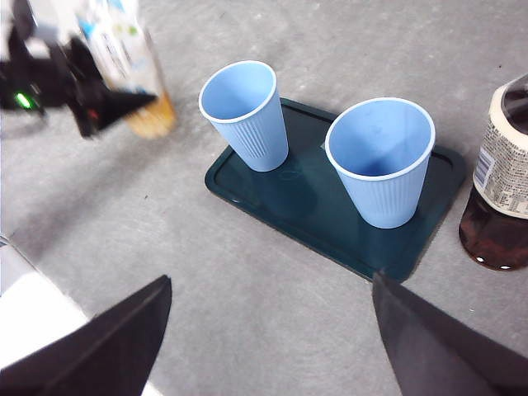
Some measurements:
Suppose someone pokes the bottle @ [493, 223] so it slides right in the picture; does it go away from the centre or toward the centre of the frame?
Answer:
Away from the centre.
Gust hitting the blue cup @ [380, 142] on its outward-facing side: would it move right or left in the photo?
Answer:
Left.
For a person facing the camera, which one is on their left, the blue cup or the bottle @ [493, 223]?
Answer:
The bottle.
Using screen coordinates where y increases downward, is the dy needed to move a cursor from the blue cup to the bottle @ [493, 223] negative or positive?
Answer:
Positive.
